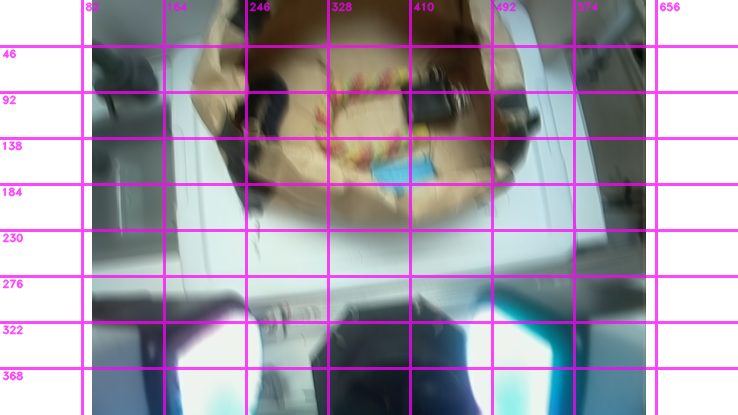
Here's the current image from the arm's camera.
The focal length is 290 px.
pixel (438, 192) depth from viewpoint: 8.4in
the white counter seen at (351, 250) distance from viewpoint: 12.0in
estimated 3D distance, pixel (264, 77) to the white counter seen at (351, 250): 8.2in
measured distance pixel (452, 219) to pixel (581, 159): 6.6in
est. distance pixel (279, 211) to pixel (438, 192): 6.8in
